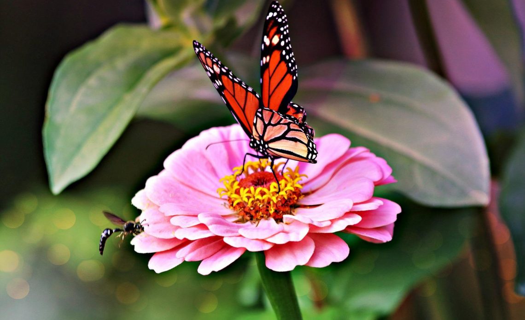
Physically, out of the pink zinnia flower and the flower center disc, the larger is the pink zinnia flower.
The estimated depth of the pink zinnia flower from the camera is 0.231 m.
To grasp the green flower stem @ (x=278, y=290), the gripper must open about 0.009 m.
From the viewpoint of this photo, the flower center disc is 0.234 m away.
